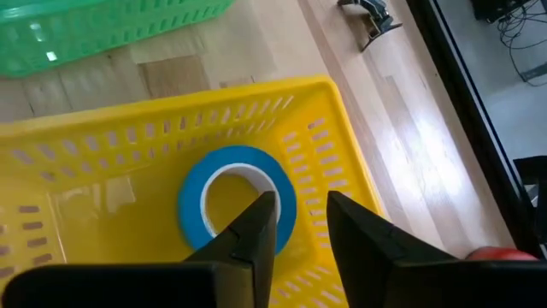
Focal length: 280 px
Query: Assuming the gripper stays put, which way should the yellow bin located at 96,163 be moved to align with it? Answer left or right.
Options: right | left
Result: right
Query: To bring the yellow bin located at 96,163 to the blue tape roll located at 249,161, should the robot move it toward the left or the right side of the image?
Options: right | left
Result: right
